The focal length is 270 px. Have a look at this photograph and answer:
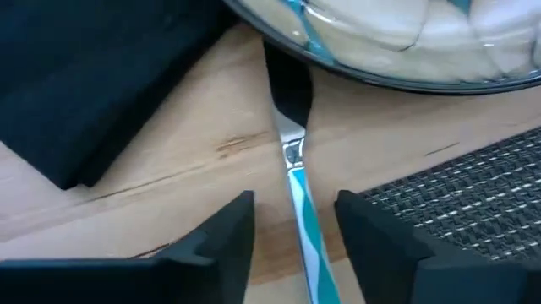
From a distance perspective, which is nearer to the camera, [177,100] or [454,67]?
[454,67]

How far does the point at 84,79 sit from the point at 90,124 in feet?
0.07

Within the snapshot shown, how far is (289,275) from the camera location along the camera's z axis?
0.355 ft

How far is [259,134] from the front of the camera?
115mm

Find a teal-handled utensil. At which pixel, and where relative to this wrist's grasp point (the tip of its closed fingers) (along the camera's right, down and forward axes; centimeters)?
[302, 221], offset (0.1, 0.7, -0.3)

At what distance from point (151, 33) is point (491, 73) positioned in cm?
13.0

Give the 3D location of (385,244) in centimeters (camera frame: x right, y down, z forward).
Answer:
(2.9, 2.3, 7.0)

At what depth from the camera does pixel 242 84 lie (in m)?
0.12

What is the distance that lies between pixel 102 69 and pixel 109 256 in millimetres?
78

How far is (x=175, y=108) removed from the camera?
0.12 meters

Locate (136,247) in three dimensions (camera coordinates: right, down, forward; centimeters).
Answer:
(-5.6, 3.8, 11.1)

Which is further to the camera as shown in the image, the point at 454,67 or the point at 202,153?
the point at 202,153

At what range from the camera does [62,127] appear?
4.40 inches

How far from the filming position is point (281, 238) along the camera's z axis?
0.11 m

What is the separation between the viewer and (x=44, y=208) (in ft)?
0.38

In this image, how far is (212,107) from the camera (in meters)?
0.12

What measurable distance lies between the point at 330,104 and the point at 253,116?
33 millimetres
